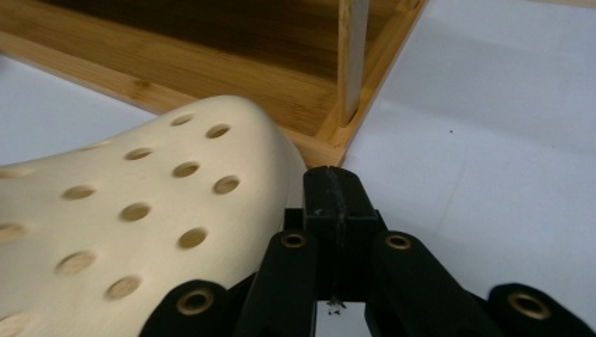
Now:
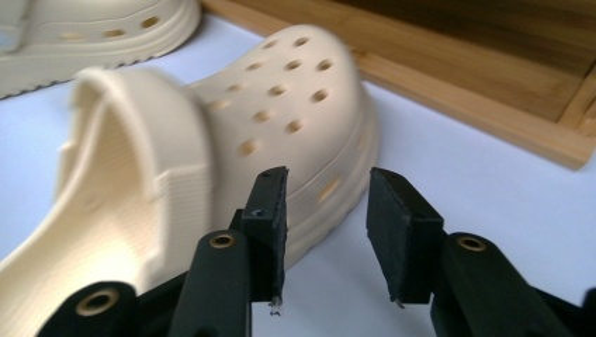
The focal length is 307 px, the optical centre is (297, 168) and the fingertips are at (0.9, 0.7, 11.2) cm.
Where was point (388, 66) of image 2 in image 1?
[167, 95]
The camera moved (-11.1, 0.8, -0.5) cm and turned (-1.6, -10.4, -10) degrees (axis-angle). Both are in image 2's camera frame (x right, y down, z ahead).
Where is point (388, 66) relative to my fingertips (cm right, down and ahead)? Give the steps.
Same point in image 1: (167, 95)
Lens distortion: small
With the camera's turn undone = (167, 95) rotated by (1.6, 10.4, 10) degrees = (242, 74)
Parallax in x = 242 − 388 = -146 px
Pixels from centre = 242 − 297 = -55 px
Depth = (focal length × move right − pixels from centre × move ahead) / parallax = (307 × (-11.1) − (-55) × (-0.5)) / (-146) = (-3407.7 − 27.5) / (-146) = -3435.2 / (-146) = 23.5 cm
Right of the camera = (x − centre x) × depth / focal length = (388 − 297) × 23.5 / 307 = 7.0 cm
Down from the camera = (y − centre y) × depth / focal length = (66 − 168) × 23.5 / 307 = -7.8 cm
Offset = (right, down, depth) − fingertips = (7.0, -7.8, 23.5) − (0.9, 0.7, 11.2) = (6.1, -8.5, 12.3) cm
Between the fingers? no
